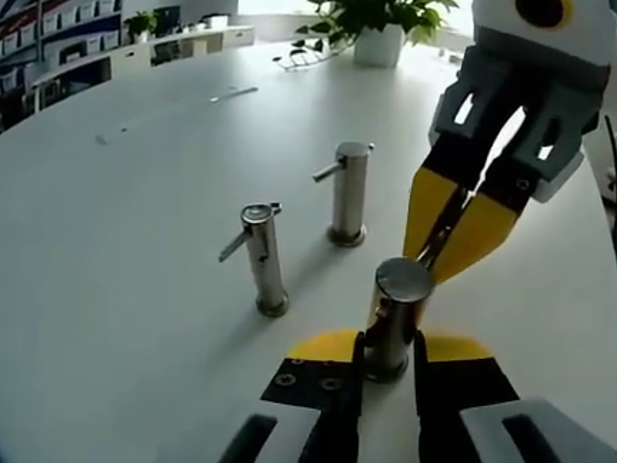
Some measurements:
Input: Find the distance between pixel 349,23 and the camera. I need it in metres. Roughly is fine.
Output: I'd say 0.63 m.
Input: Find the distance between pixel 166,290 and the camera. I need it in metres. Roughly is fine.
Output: I'd say 0.17 m.
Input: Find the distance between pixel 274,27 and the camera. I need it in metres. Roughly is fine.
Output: I'd say 3.07 m.
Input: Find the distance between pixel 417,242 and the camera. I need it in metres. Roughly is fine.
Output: I'd say 0.12 m.
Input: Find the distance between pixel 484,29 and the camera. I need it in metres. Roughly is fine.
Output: I'd say 0.10 m.
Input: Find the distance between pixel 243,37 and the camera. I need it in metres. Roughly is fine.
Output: I'd say 2.74 m.
